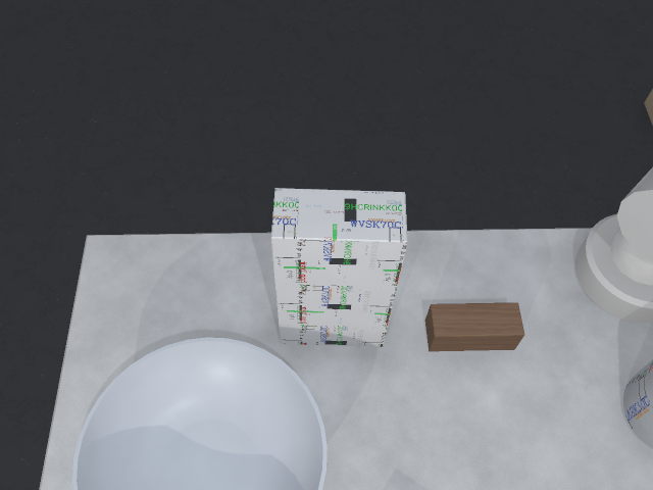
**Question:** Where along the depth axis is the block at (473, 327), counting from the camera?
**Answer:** The depth at the block at (473, 327) is 549 mm.

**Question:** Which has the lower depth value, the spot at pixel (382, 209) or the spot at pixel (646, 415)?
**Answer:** Between the spot at pixel (382, 209) and the spot at pixel (646, 415), the one more in the foreground is the spot at pixel (382, 209).

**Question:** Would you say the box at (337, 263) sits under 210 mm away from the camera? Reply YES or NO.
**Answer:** NO

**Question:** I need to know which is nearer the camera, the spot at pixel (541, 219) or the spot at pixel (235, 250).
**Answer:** Weighing the spot at pixel (541, 219) against the spot at pixel (235, 250) for camera distance, the nearer is the spot at pixel (235, 250).

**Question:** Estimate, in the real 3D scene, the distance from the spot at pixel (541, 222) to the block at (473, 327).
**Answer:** The real-world distance between the spot at pixel (541, 222) and the block at (473, 327) is approximately 1263 mm.

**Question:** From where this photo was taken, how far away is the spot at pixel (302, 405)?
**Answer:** The spot at pixel (302, 405) appears at a camera distance of 509 mm.

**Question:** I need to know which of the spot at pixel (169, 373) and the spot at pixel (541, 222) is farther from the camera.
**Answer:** Between the spot at pixel (541, 222) and the spot at pixel (169, 373), the one that lies farther from the camera is the spot at pixel (541, 222).

